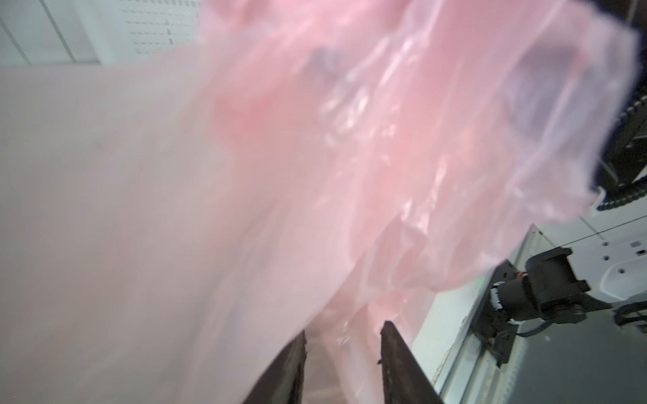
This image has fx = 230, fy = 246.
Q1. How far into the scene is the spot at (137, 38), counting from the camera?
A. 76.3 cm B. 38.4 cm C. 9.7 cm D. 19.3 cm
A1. B

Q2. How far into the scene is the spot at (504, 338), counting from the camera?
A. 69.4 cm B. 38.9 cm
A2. B

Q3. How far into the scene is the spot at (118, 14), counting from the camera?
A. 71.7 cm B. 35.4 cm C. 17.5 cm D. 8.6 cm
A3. B

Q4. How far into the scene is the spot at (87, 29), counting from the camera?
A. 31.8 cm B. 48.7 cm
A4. A

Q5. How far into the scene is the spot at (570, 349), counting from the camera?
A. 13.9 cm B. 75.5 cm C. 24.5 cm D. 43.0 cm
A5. D

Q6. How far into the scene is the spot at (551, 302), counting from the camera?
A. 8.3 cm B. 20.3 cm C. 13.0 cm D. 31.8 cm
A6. D

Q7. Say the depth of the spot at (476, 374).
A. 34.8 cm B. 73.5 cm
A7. A

